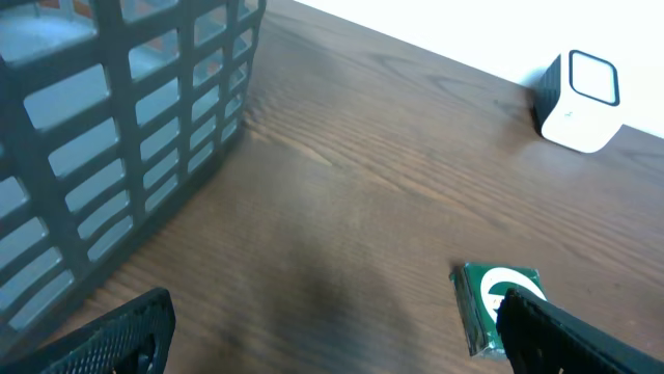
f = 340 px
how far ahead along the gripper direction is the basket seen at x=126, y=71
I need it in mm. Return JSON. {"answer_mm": 54}
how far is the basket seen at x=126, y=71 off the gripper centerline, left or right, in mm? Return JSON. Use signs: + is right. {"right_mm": -73}
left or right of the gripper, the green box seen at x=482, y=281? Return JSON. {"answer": "right"}
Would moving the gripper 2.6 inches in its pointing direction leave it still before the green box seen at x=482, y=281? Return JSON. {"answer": true}
